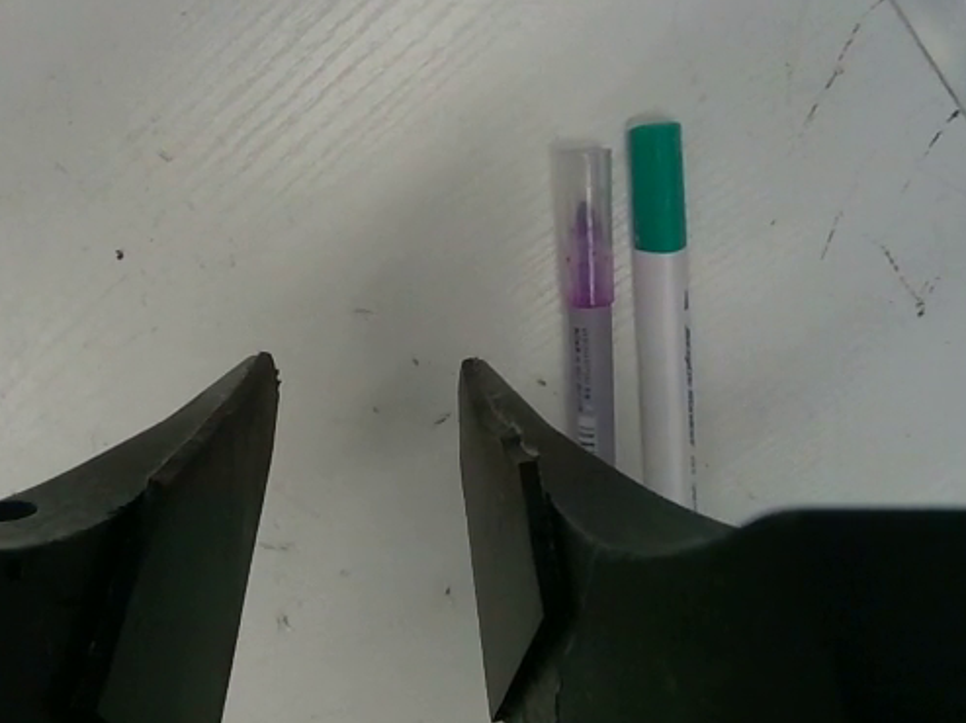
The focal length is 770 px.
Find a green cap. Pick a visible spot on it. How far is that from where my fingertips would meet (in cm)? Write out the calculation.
Where the fingertips would meet: at (365, 378), depth ≈ 14.9 cm
Green cap: at (656, 184), depth ≈ 18.3 cm
Forward = object depth − fingertip depth = 18.3 − 14.9 = 3.4 cm
Right of the fingertips ≈ 6.8 cm
Down from the fingertips ≈ -4.2 cm
Straight-line distance = √(forward² + right² + down²) = √(3.4² + 6.8² + (-4.2)²) = 8.7 cm
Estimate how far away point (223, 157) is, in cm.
19.9
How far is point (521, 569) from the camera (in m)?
0.08
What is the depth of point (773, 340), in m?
0.20
